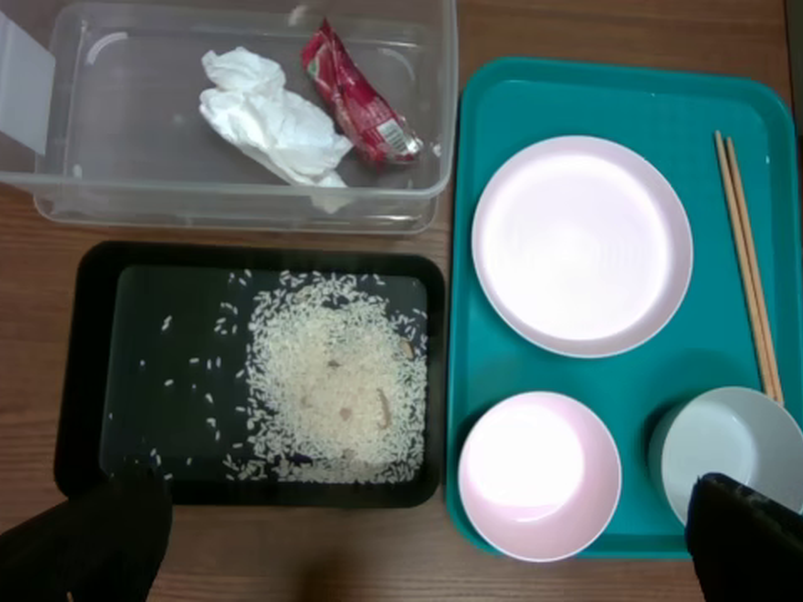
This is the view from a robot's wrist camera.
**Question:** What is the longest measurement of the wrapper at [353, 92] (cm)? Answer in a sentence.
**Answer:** I make the wrapper at [353, 92] about 12.5 cm.

